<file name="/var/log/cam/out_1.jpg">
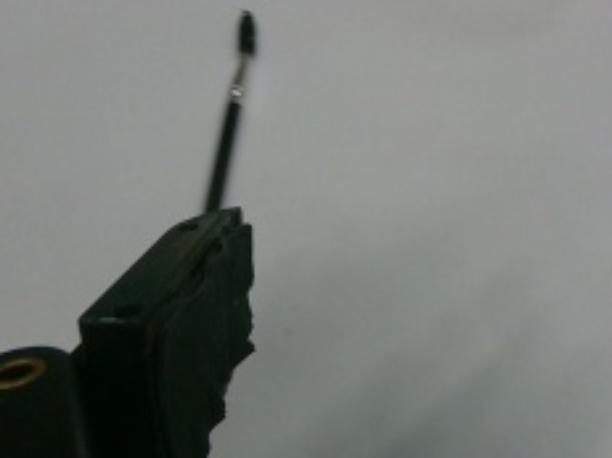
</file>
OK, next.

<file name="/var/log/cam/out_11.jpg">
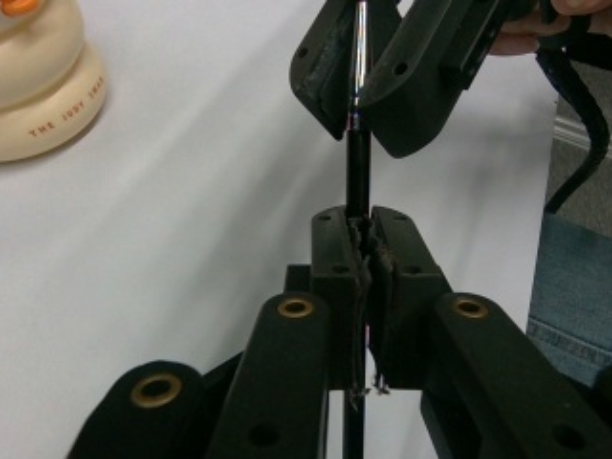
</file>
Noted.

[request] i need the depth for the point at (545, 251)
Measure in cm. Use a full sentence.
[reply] From where the picture was taken, the point at (545, 251) is about 29.5 centimeters away.
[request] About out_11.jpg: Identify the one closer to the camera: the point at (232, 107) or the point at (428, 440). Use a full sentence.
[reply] Comparing the point at (232, 107) with the point at (428, 440), the nearer to the camera is the point at (428, 440).
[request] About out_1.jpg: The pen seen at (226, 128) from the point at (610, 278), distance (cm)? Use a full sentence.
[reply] Taking depth into account, the pen seen at (226, 128) and the point at (610, 278) are 15.3 centimeters apart.
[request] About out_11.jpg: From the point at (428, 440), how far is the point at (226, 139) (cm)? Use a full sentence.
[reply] Taking depth into account, the point at (428, 440) and the point at (226, 139) are 18.7 centimeters apart.
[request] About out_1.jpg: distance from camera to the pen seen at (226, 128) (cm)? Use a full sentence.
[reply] The pen seen at (226, 128) has a depth from the camera of 23.1 centimeters.
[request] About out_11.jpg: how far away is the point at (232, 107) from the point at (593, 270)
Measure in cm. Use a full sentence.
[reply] A string stretched from the point at (593, 270) to the point at (232, 107) would measure 27.1 centimeters.
